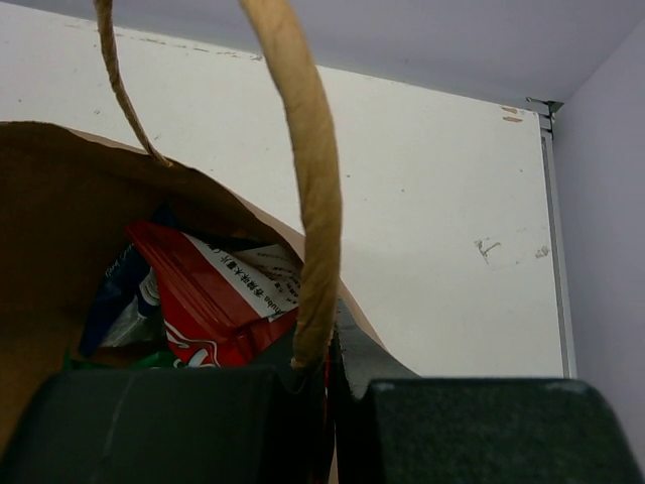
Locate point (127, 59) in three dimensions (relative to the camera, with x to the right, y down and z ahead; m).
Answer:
(-0.291, -0.270, 0.561)

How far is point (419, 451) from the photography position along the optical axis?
3.0 cm

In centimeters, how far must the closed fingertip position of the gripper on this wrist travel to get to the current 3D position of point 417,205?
39.9

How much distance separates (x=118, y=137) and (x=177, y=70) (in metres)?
0.14

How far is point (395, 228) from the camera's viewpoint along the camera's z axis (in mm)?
505

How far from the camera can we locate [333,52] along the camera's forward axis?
2.011 ft

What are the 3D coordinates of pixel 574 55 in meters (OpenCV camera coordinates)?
(0.355, -0.280, 0.569)

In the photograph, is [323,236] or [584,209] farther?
[584,209]

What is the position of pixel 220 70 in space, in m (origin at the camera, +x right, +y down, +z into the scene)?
(-0.161, -0.260, 0.574)

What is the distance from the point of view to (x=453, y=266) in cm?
49.4

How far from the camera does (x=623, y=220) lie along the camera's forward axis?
1.558 feet

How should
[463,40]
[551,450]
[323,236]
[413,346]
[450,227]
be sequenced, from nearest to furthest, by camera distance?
1. [551,450]
2. [323,236]
3. [413,346]
4. [450,227]
5. [463,40]

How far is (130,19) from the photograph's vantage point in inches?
23.36

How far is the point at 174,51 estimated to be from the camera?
0.58 m

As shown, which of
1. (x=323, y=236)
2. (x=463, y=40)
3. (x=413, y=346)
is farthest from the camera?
(x=463, y=40)

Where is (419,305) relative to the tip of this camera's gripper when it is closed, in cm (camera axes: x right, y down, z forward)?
(10.7, 4.9, 31.9)

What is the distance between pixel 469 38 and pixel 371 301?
1.344 ft

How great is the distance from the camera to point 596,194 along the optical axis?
0.53m

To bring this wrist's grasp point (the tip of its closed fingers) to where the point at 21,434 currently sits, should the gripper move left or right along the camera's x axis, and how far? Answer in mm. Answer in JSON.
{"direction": "left", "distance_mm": 23}

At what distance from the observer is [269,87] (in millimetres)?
572

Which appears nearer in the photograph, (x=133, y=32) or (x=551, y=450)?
(x=551, y=450)

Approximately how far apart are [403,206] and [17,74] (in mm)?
548

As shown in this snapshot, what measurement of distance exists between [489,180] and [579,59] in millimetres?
233

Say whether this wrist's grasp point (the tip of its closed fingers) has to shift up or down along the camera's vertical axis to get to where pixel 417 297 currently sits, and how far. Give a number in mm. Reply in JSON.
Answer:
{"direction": "down", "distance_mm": 41}

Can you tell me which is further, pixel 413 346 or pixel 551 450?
pixel 413 346

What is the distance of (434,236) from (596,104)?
321 mm

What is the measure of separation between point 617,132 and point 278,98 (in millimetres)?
458
